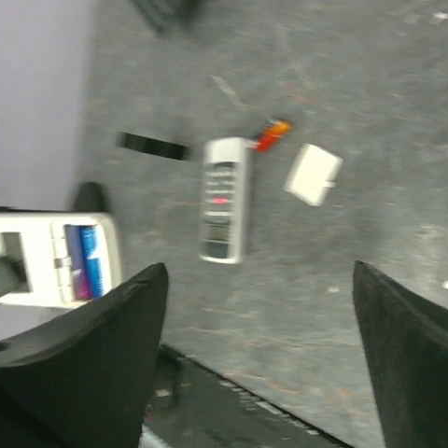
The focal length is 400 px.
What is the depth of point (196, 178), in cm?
48.3
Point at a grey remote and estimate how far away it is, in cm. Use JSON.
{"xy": [226, 199], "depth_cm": 42.2}
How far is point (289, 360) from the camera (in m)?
0.381
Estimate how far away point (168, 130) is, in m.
0.525
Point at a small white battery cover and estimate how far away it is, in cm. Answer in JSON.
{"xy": [314, 174], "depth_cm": 37.2}
